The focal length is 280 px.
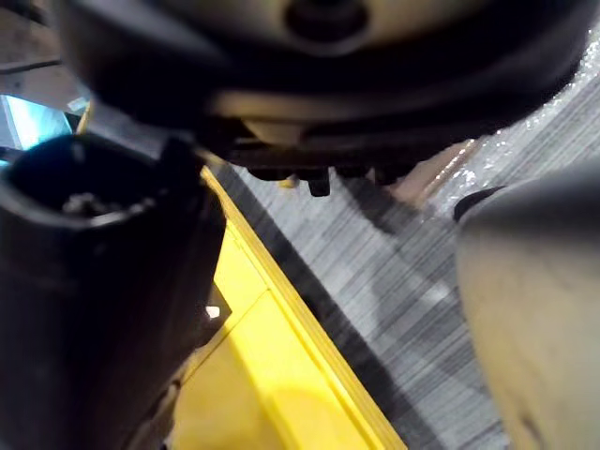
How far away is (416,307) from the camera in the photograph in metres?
0.589

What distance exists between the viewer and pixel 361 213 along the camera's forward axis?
646 millimetres

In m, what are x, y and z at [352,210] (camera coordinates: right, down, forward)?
(0.107, -0.049, 0.657)

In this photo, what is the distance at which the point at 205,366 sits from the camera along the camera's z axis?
1.942 feet

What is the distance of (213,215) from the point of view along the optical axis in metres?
0.069

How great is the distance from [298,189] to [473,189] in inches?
15.35

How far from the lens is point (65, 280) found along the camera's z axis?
0.039 meters

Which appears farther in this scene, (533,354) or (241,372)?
(241,372)

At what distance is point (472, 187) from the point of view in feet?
1.762

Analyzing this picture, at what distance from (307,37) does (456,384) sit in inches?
26.59

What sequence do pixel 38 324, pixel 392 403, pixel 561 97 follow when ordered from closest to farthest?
pixel 38 324 → pixel 561 97 → pixel 392 403

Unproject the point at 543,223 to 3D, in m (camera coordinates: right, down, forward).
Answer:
(0.056, -0.002, 0.067)

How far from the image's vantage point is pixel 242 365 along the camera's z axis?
1.758 ft

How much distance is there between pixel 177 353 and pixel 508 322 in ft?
0.318

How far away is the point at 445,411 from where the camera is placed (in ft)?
1.855

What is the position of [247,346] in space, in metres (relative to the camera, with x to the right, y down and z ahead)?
(-0.108, 0.214, 0.527)

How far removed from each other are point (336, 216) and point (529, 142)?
388mm

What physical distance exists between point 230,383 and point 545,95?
0.624m

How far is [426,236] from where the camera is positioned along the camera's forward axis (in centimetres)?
57.8

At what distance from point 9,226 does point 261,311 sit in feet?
1.624

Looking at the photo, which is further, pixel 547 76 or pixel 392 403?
pixel 392 403

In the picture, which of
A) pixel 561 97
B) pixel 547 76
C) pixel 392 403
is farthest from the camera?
pixel 392 403

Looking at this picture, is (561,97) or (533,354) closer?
(533,354)
